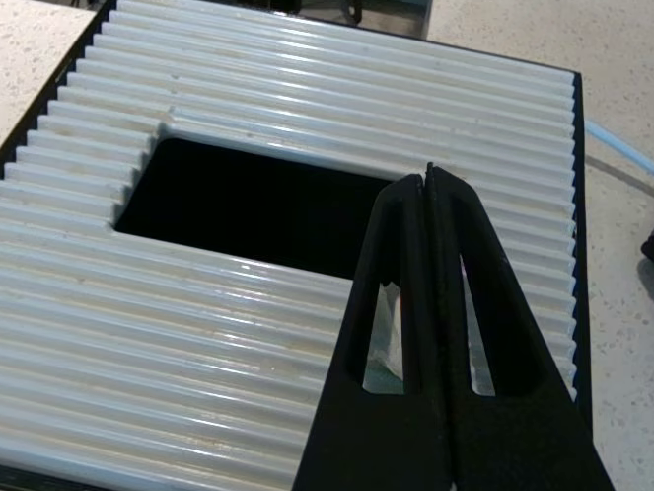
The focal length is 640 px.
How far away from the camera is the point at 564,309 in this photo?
0.125 metres

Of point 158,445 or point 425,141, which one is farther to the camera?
point 425,141

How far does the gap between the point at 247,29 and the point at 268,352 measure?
9.3cm

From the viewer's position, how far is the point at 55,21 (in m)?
0.398

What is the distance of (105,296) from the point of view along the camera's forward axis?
0.416 feet

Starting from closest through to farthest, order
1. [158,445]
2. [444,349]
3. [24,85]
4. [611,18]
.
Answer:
[444,349] → [158,445] → [24,85] → [611,18]

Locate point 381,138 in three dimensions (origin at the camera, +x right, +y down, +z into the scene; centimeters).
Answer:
(1.3, -2.5, 15.0)

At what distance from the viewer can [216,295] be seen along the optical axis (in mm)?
127

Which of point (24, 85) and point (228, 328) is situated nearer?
point (228, 328)

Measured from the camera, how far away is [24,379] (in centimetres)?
11.8

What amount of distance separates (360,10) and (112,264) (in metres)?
1.402

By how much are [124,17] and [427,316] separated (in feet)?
0.411

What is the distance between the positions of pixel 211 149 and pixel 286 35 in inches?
1.55

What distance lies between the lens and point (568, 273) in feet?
0.430

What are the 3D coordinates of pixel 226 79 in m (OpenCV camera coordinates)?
(-0.024, -0.041, 0.160)

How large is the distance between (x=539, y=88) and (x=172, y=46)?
9.6 centimetres

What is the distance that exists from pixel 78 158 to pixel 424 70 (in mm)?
86

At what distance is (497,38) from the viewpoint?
0.409 m

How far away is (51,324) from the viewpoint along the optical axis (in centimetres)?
12.5

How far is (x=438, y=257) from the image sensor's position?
4.02 inches

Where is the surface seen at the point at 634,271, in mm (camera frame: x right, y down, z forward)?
(156, 13, 311)

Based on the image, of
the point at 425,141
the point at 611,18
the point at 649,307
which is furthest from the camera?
the point at 611,18

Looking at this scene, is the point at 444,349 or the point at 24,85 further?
the point at 24,85
